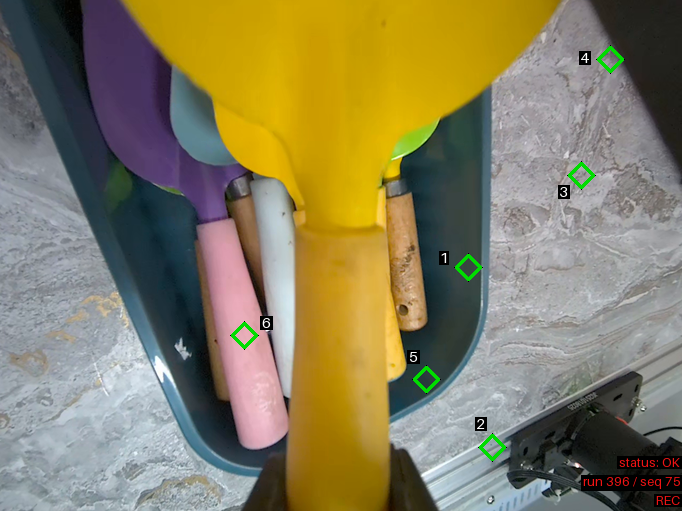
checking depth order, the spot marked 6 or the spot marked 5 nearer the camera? the spot marked 6
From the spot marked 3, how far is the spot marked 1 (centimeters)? roughly 18 cm
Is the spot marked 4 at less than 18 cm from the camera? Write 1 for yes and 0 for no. 0
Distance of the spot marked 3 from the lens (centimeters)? roughly 30 cm
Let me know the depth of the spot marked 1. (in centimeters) roughly 19 cm
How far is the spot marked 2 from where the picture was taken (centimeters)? roughly 36 cm
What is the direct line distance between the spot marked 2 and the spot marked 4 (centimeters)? roughly 34 cm
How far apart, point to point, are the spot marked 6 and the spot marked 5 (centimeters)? roughly 11 cm
